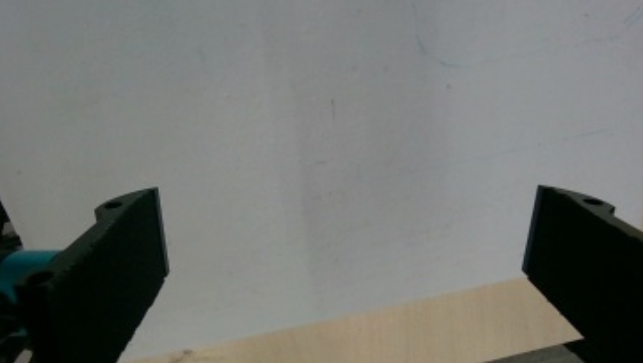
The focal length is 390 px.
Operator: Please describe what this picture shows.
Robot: The picture shows a pale, lightly marked flat surface bordered by light wood at the bottom, with two black gripper fingers at the left and right edges.
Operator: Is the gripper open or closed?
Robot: The gripper is open.
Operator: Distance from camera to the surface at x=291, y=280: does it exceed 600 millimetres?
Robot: No.
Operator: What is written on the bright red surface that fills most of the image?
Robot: The surface is whitish-grey, not red.
